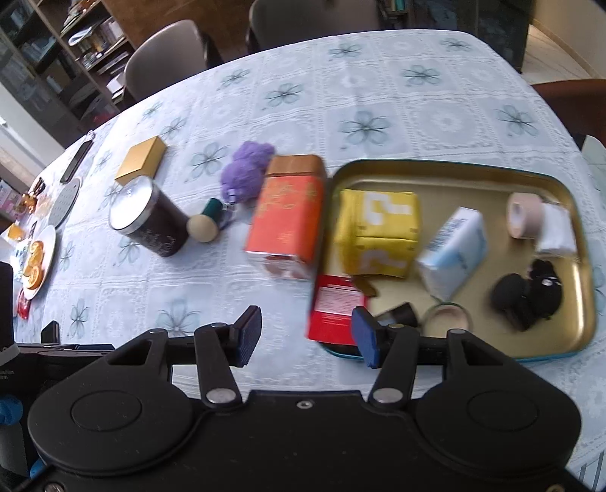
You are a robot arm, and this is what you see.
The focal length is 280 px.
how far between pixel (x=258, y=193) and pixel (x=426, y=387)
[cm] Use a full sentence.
Measured point to point, pixel (x=258, y=193) and pixel (x=426, y=387) are 29.8 centimetres apart.

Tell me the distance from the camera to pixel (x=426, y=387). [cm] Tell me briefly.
The camera depth at pixel (x=426, y=387) is 21.3 centimetres.

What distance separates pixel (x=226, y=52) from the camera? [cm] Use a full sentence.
The estimated depth of pixel (x=226, y=52) from the camera is 136.3 centimetres.

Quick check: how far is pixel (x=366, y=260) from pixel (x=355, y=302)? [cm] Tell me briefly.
The Euclidean distance from pixel (x=366, y=260) to pixel (x=355, y=302) measures 4.6 centimetres.

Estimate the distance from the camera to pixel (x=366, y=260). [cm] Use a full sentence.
The estimated depth of pixel (x=366, y=260) from the camera is 24.1 centimetres.

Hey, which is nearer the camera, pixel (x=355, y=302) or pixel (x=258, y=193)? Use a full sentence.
Of pixel (x=355, y=302) and pixel (x=258, y=193), the camera is closer to pixel (x=355, y=302).

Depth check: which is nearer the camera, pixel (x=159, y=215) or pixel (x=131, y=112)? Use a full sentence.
Of pixel (x=159, y=215) and pixel (x=131, y=112), the shallower in depth is pixel (x=159, y=215).

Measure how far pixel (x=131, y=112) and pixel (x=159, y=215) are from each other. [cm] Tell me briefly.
The distance separating pixel (x=131, y=112) and pixel (x=159, y=215) is roughly 59.3 centimetres.

